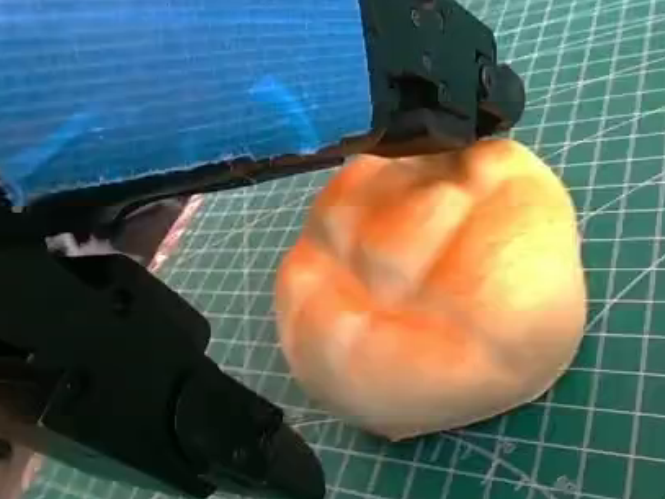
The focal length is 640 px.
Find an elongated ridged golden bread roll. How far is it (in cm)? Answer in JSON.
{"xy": [432, 290], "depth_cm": 13.2}
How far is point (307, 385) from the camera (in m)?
0.149
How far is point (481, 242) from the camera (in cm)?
13.2
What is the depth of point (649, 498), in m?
0.125
